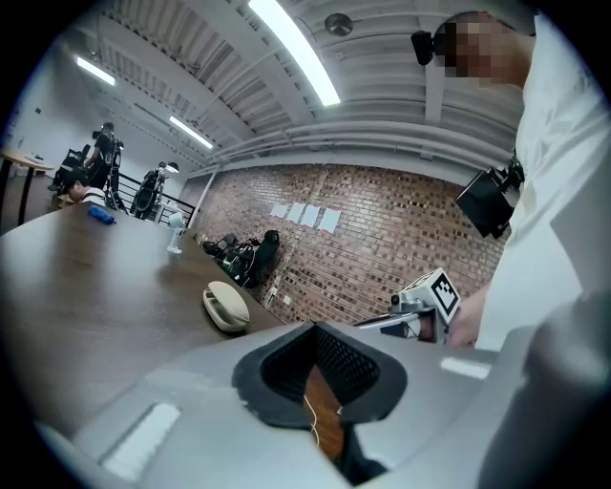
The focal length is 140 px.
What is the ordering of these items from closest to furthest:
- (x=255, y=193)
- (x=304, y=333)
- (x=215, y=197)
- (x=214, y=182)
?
(x=304, y=333) → (x=255, y=193) → (x=215, y=197) → (x=214, y=182)

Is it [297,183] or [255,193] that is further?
[255,193]

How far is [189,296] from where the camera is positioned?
315 mm

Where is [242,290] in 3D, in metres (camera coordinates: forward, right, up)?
(0.525, -0.259, -0.175)

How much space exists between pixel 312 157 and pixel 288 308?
229.5 cm

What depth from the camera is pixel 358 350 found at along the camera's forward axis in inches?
2.47

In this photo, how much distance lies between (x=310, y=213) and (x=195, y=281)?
1.600 meters

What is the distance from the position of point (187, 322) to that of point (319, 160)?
2.385 metres

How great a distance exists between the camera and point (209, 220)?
325.8cm

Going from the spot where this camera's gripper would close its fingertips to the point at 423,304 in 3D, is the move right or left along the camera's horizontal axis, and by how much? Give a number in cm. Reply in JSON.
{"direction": "right", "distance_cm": 16.1}

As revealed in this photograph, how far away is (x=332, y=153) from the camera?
6.433 feet

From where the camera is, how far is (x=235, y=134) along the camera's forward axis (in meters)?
2.343

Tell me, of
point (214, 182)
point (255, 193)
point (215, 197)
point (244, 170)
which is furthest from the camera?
point (214, 182)

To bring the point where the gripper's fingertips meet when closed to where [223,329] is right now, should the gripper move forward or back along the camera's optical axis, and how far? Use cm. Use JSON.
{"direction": "forward", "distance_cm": 15.8}

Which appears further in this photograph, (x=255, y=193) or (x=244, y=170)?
(x=244, y=170)

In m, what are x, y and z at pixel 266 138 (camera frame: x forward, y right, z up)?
(2.170, -0.734, 1.943)

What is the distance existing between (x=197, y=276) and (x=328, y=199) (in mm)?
1653

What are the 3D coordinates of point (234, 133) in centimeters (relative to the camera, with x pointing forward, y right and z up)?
(232.1, -151.0, 233.2)

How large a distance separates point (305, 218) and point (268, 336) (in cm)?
184.2

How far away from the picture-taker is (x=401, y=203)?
134.0 cm

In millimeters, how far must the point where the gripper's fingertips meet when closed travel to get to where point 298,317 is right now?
1650

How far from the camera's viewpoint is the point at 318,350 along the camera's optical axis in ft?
0.309

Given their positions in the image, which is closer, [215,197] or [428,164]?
[428,164]

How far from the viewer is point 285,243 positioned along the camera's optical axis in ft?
6.290

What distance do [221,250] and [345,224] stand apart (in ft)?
6.479

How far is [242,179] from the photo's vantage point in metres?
3.012

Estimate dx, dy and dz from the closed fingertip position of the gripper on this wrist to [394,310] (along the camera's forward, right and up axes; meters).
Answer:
(0.102, 0.140, -0.056)
